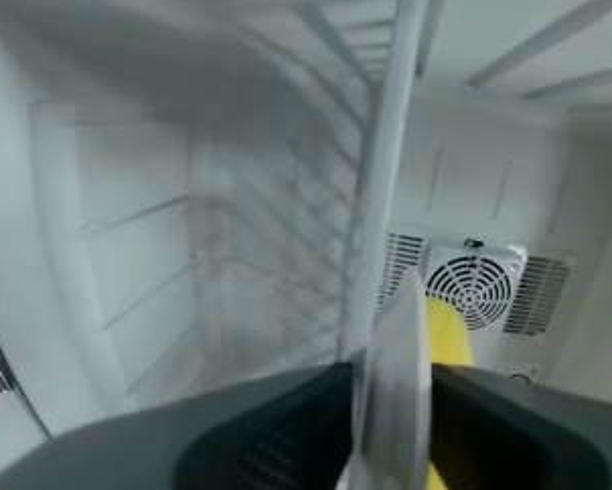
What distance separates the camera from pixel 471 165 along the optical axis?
8.51 inches

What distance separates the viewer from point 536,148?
0.628 feet

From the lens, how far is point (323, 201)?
26.7 centimetres

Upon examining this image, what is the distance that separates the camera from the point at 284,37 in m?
0.139

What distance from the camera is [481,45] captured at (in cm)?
9.1

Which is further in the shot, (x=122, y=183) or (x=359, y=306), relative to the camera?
(x=122, y=183)

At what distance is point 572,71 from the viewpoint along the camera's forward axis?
0.082 metres

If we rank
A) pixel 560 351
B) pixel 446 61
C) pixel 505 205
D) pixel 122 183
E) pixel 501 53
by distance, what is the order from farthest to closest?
pixel 560 351 > pixel 505 205 > pixel 122 183 > pixel 446 61 > pixel 501 53

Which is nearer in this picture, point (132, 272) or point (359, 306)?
point (359, 306)

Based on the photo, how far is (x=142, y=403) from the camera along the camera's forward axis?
24.1 centimetres

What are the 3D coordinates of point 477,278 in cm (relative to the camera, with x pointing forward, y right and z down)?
(23.9, 14.8, 3.2)

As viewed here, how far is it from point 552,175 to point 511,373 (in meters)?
0.222

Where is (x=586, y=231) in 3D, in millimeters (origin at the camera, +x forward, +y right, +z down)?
(197, 247, -7)

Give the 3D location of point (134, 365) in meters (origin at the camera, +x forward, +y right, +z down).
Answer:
(0.230, -0.135, 0.092)

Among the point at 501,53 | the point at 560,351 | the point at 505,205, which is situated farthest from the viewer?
the point at 560,351

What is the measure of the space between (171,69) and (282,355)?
297 millimetres

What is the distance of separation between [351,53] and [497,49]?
0.083 m

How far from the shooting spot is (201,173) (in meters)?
0.269

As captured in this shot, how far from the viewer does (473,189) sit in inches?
8.75

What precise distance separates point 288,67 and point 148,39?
10.9 cm

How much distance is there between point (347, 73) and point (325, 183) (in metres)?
0.092

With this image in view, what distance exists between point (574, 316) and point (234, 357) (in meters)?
0.383

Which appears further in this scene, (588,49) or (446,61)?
(446,61)
